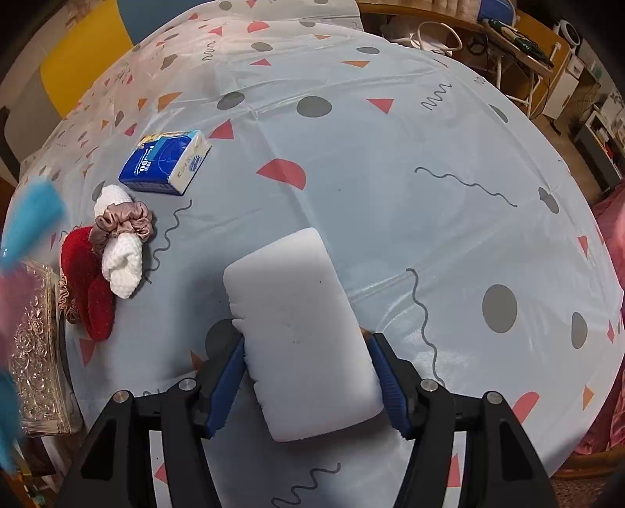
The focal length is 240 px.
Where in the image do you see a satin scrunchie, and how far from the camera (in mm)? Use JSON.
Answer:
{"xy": [120, 226], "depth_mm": 130}

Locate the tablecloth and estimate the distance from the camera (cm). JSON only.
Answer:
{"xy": [429, 156], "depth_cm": 15.3}

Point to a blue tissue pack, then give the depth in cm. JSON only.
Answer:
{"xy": [168, 162], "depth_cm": 14.8}

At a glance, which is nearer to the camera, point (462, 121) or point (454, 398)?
point (454, 398)

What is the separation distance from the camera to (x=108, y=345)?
13.9 cm

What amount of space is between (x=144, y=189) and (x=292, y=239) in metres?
0.158

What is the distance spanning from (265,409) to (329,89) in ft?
0.865

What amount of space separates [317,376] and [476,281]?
4.44 inches

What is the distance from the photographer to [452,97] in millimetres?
171

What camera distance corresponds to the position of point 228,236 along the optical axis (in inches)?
5.96

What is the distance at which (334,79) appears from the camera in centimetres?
19.1

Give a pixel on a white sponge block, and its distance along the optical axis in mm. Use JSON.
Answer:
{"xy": [300, 312], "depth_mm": 110}

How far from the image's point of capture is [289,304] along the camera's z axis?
0.112m

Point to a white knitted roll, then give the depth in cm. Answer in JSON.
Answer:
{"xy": [120, 266], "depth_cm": 13.0}

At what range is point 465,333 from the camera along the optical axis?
11.7 centimetres

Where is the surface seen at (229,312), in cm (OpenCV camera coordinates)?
(-4.6, 2.4, 13.7)

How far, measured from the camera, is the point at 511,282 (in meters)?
0.120

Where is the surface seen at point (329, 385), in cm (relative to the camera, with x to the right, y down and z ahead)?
(1.0, 5.0, 9.9)

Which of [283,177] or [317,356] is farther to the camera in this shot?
[283,177]

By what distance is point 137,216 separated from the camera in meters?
0.140

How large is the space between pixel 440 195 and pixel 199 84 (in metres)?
0.277

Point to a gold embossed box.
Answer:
[35, 371]
